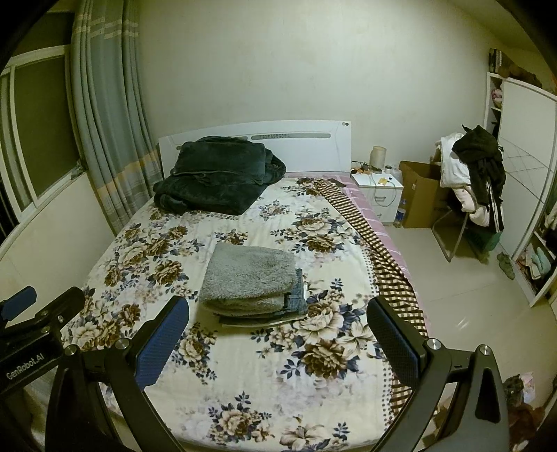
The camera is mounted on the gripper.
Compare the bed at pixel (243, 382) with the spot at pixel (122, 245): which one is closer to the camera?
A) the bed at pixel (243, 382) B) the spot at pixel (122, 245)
A)
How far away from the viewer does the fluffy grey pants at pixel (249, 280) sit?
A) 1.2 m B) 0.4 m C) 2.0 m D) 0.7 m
D)
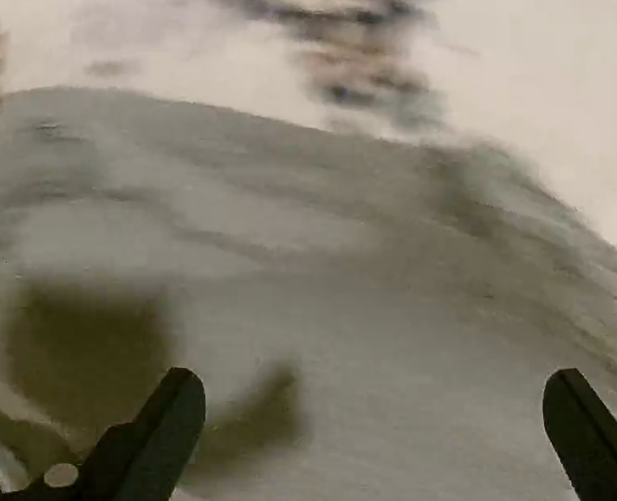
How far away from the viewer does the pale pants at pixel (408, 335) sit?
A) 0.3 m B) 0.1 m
A)
